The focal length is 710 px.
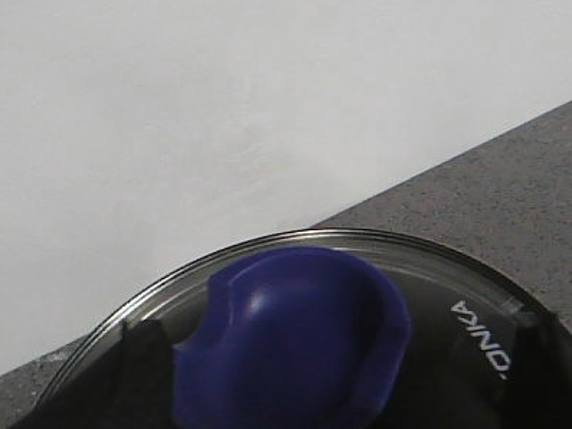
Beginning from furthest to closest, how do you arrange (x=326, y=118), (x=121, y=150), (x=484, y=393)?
1. (x=326, y=118)
2. (x=121, y=150)
3. (x=484, y=393)

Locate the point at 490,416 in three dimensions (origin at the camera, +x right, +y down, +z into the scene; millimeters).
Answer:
(58, 58, 203)

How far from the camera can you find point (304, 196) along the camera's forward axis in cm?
52.3

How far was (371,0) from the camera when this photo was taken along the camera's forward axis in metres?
0.470

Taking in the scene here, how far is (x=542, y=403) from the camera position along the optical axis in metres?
0.097

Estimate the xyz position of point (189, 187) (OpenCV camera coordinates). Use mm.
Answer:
(-62, -18, 468)

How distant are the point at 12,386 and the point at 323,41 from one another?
0.936 ft

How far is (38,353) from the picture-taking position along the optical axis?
1.537 feet

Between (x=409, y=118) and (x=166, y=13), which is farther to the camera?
(x=409, y=118)

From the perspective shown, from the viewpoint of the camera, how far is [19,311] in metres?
0.448

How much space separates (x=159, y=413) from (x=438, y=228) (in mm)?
428

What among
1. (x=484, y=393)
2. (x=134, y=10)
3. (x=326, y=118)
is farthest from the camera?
(x=326, y=118)

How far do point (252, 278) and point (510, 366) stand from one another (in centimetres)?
9.3

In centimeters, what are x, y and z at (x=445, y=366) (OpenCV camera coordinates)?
(4.9, 4.6, 21.6)

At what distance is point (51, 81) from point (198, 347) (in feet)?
0.851

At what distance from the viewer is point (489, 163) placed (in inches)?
22.51

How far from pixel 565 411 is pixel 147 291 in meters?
0.188

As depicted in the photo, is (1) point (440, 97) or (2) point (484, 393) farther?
(1) point (440, 97)

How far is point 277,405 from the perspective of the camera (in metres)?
0.164

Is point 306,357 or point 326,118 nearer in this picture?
point 306,357

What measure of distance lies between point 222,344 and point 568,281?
1.126 ft

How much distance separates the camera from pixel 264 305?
188mm

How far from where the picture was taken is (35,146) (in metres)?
0.402
